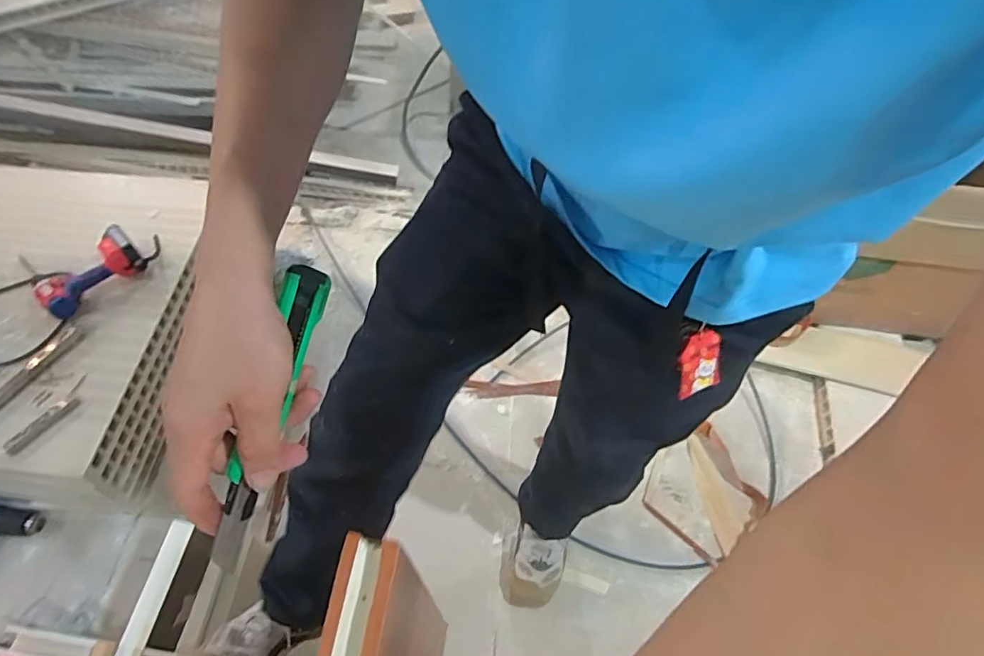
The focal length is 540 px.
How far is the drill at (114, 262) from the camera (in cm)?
124.4
